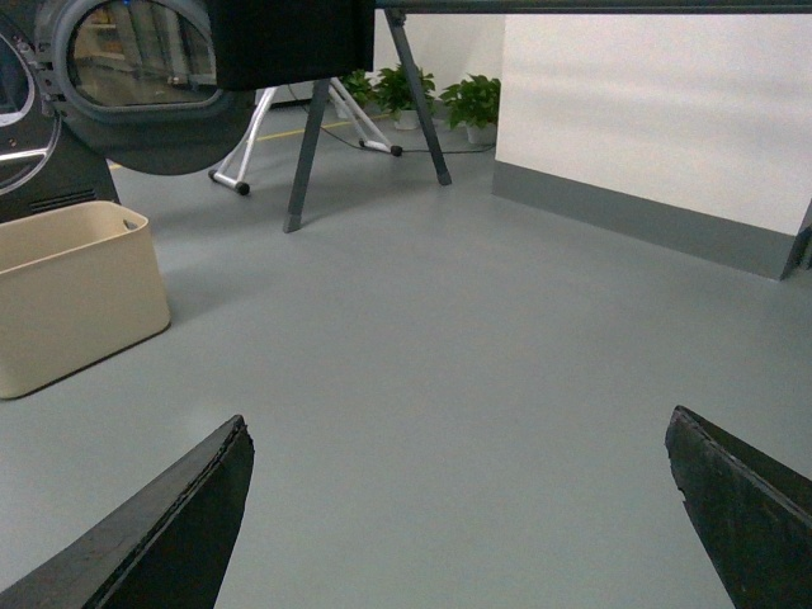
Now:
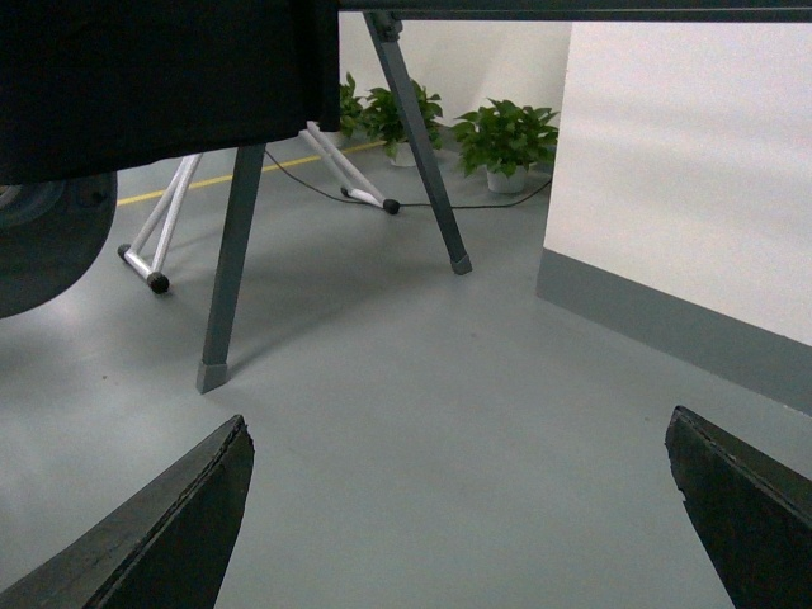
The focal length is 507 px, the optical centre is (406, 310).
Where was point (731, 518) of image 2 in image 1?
on the gripper
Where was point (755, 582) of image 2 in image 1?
on the gripper
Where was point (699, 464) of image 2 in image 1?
on the gripper
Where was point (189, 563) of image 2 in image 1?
on the gripper
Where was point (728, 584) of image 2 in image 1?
on the gripper
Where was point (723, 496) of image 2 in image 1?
on the gripper
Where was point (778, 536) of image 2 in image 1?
on the gripper
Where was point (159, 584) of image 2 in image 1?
on the gripper
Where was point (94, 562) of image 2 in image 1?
on the gripper
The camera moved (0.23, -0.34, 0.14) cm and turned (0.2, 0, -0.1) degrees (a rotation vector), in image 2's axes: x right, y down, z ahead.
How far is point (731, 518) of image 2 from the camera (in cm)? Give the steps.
Match in image 1: it moves with the camera, so can't triangulate
Depth by eye ≈ 8.2 cm
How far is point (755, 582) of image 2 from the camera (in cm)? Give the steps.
Match in image 1: it moves with the camera, so can't triangulate
Depth by eye ≈ 7.8 cm
